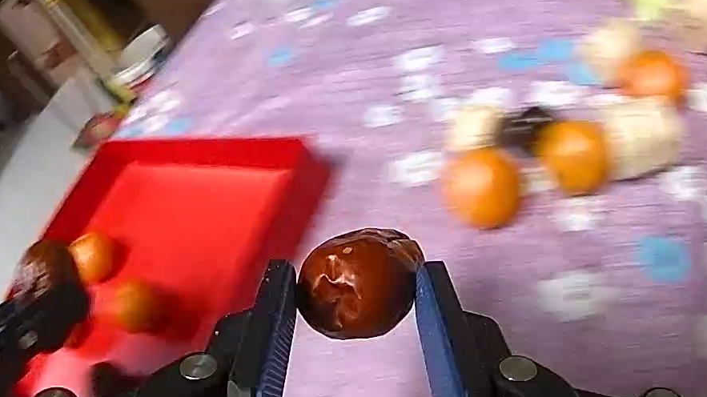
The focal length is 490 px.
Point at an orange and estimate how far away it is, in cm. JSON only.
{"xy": [480, 184], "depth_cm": 20.6}
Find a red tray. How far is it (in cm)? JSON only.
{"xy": [195, 216], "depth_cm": 32.0}
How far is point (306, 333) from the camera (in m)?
0.225
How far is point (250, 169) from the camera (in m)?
0.323
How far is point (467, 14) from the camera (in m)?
0.335
